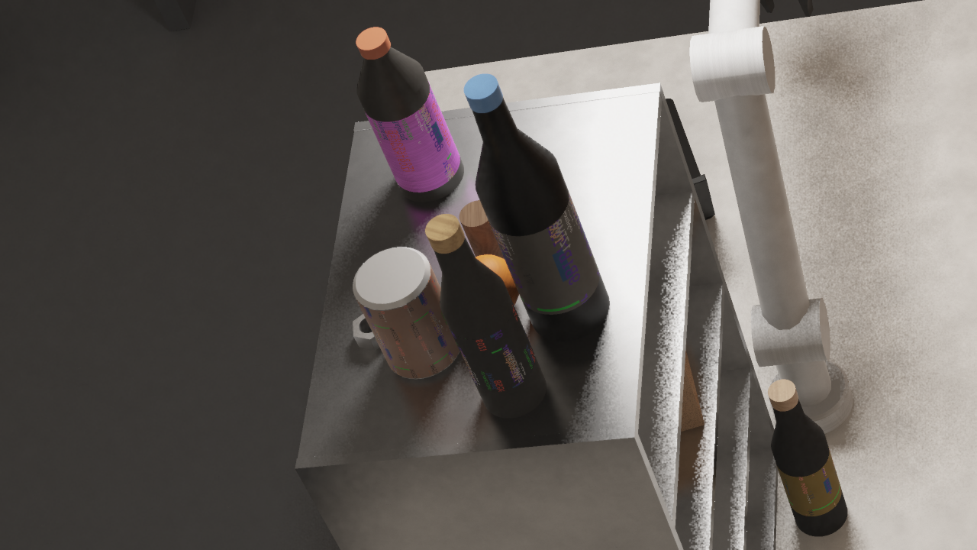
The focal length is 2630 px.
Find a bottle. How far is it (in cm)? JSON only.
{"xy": [485, 325], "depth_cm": 227.6}
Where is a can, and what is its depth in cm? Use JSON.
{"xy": [405, 312], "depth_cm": 235.9}
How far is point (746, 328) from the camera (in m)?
3.160
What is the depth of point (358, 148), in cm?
265.6
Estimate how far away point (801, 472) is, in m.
2.846
